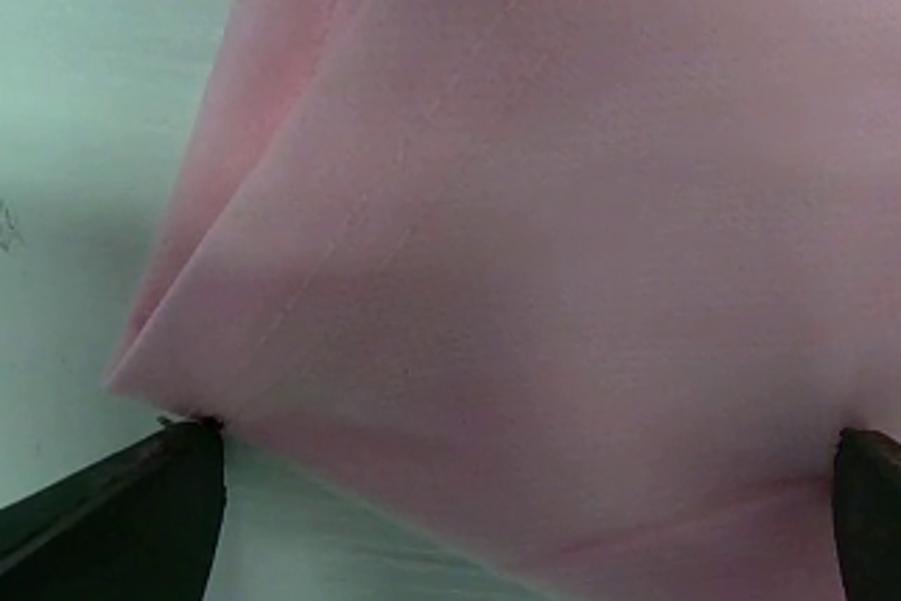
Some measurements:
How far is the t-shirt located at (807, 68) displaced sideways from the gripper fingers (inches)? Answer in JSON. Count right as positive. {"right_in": 1.4}
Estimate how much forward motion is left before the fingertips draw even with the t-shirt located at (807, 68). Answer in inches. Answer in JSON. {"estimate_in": 1.0}
